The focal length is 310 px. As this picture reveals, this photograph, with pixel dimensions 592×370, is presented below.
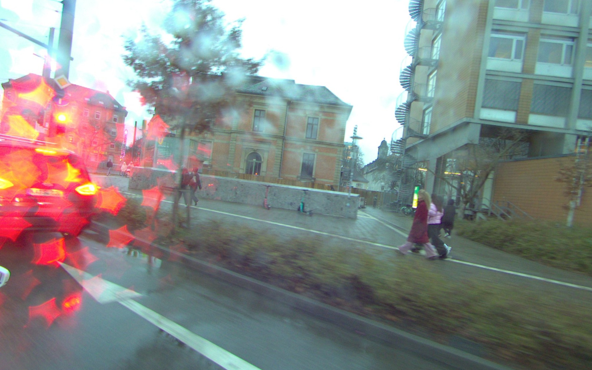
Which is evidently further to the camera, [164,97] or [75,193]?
[164,97]

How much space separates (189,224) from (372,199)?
41.0 metres

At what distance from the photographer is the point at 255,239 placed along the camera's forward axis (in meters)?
6.50

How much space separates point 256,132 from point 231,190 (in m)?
18.4

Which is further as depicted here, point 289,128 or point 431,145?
point 289,128

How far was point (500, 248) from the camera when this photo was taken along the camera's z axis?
11884 mm

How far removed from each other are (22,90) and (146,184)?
8.76 metres

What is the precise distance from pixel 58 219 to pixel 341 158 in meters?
31.7

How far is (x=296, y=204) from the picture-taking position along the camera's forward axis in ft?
56.8

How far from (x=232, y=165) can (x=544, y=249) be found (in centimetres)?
3029

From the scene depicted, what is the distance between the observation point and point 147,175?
19.4 meters

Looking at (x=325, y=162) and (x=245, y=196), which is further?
(x=325, y=162)

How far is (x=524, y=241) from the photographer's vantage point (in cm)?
1104

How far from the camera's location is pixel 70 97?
39.7ft

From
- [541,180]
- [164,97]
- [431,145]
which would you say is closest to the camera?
[164,97]

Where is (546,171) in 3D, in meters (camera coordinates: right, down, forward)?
(16.14, -0.81, 19.75)

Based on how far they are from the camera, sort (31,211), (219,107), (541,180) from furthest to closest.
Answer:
(541,180)
(219,107)
(31,211)

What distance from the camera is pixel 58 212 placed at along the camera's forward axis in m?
5.26

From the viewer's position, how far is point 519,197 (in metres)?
21.8

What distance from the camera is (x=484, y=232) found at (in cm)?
1325

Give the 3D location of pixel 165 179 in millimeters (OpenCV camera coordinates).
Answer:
(-8076, -333, 19141)

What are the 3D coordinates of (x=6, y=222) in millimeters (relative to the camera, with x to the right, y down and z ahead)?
(-4460, 549, 4754)

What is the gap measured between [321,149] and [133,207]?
28365 millimetres
